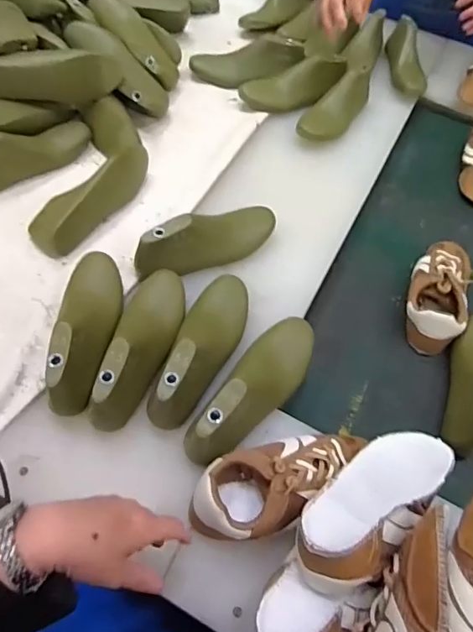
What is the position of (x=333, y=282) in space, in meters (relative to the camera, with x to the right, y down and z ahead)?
(0.155, -0.054, 0.785)

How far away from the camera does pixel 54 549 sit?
1.101ft

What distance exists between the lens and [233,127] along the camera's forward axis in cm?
90.2

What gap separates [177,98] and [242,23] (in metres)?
0.285

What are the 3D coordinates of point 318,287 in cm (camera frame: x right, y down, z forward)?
(12.5, -4.4, 74.9)

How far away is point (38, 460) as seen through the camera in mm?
550

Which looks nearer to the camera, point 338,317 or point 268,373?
point 268,373

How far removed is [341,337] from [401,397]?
11.7 cm

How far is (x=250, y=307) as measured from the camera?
679 millimetres

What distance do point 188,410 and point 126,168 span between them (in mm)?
403

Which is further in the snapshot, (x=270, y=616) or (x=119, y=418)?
(x=119, y=418)

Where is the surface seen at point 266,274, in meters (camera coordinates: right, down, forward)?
(0.044, -0.063, 0.729)

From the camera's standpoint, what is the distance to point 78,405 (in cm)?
55.0

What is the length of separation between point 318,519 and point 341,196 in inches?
22.50

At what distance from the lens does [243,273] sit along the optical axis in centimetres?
71.7

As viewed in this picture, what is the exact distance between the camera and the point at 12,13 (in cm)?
75.2

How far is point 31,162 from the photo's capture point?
2.501ft

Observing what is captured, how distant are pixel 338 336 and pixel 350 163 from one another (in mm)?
350

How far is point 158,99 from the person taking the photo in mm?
870

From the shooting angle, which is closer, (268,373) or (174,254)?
(268,373)

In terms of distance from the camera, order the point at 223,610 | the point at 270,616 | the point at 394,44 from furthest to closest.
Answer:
the point at 394,44 → the point at 223,610 → the point at 270,616

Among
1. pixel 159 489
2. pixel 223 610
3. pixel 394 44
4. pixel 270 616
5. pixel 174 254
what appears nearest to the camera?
pixel 270 616

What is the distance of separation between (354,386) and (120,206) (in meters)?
0.454
